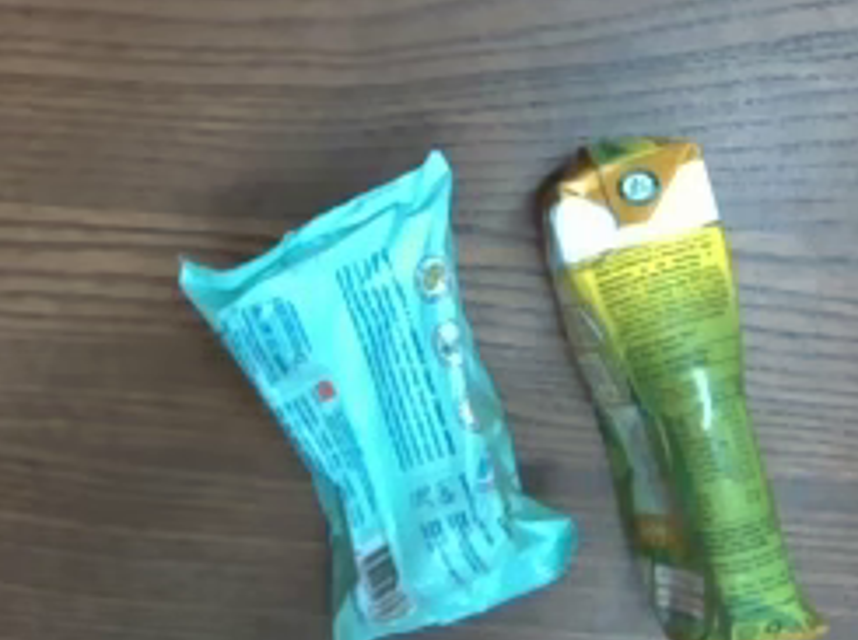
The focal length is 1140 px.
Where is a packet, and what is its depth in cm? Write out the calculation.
Pixel: (334, 316)
Endpoints: (312, 220), (476, 614)
Span in pixels = √((476 − 312)² + (614 − 220)²) = 427 px
Actual span ≈ 11.9 cm
Depth = focal length × actual span ÷ span in pixels = 1140 × 11.9 ÷ 427 = 31.8 cm
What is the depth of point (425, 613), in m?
0.319
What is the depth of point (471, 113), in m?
0.345
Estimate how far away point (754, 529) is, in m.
0.282
